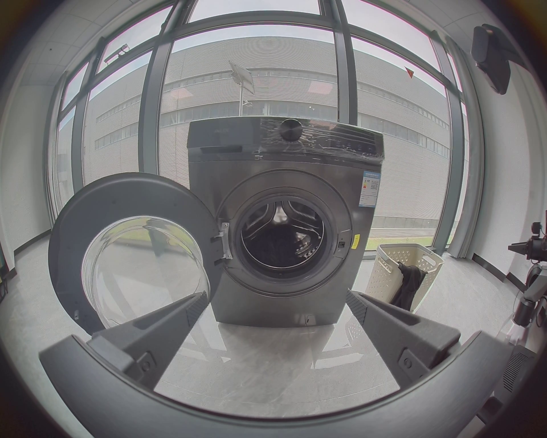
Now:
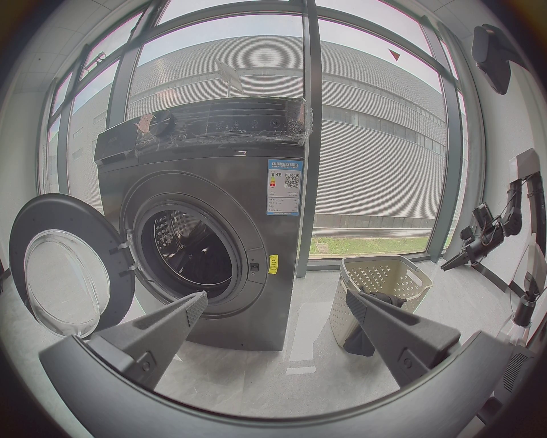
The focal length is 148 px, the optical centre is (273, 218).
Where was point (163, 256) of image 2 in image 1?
[245, 244]
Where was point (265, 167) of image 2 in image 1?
[362, 175]
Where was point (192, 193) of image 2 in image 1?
[309, 188]
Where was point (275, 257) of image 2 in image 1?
[358, 236]
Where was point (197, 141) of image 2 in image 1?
[323, 151]
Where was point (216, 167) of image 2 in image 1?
[332, 172]
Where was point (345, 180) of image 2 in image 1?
hidden
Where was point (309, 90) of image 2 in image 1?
[347, 106]
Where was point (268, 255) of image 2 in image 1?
[353, 235]
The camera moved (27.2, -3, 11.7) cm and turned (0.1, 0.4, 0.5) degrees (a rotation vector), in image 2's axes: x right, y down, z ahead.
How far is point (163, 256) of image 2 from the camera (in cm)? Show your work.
In image 1: (245, 244)
Lens distortion: too large to triangulate
Depth ≈ 43.5 cm
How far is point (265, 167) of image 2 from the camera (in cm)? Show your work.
In image 1: (362, 175)
Lens distortion: too large to triangulate
Depth ≈ 27.0 cm
